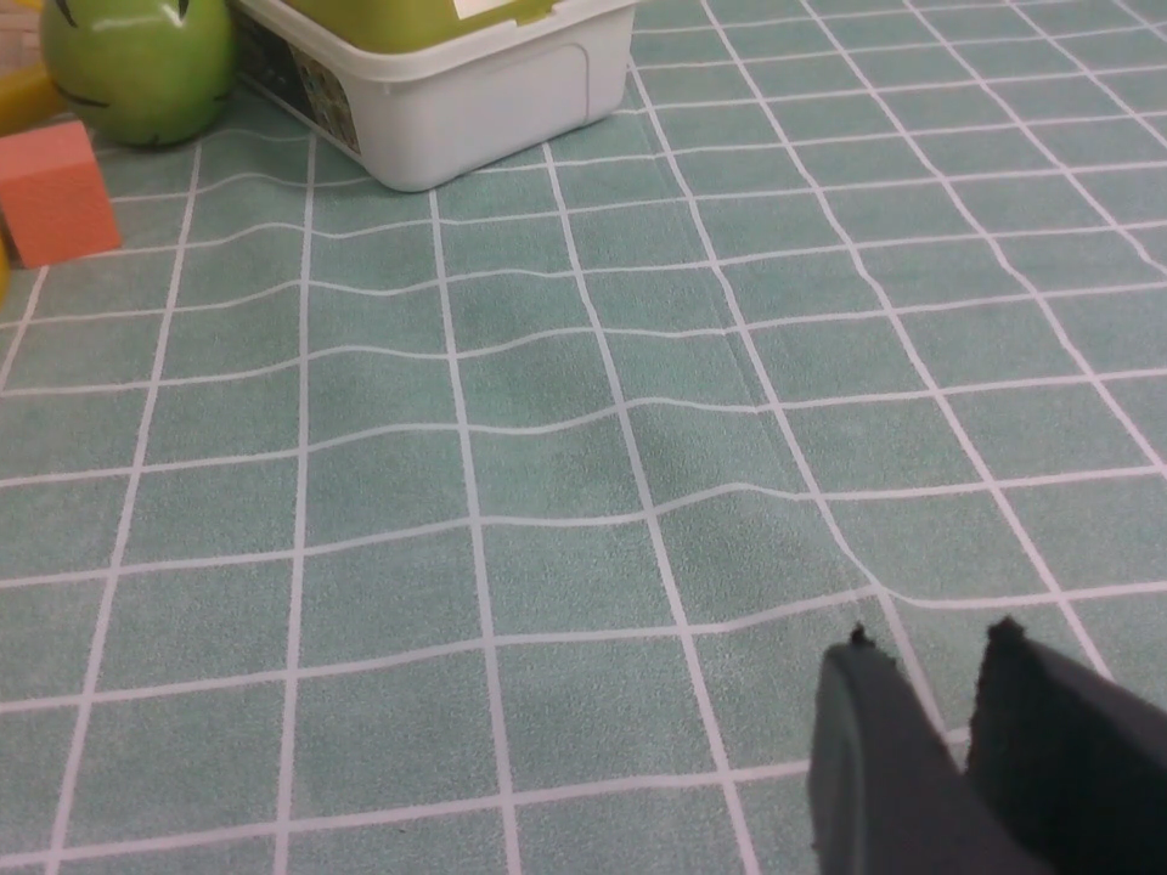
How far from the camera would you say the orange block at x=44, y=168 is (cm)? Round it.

approximately 38 centimetres

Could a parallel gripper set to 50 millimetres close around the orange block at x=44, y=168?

yes

